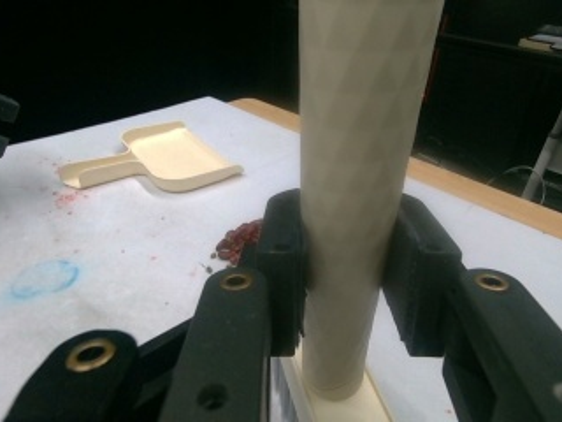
Distance from camera to point (x=44, y=241): does it exceed 0.29 m?

Yes

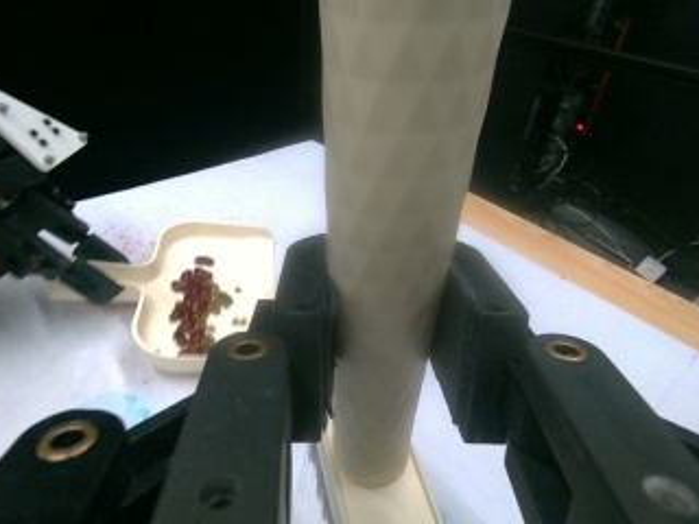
Distance from camera to point (x=433, y=99): does it exceed 0.03 m?

Yes

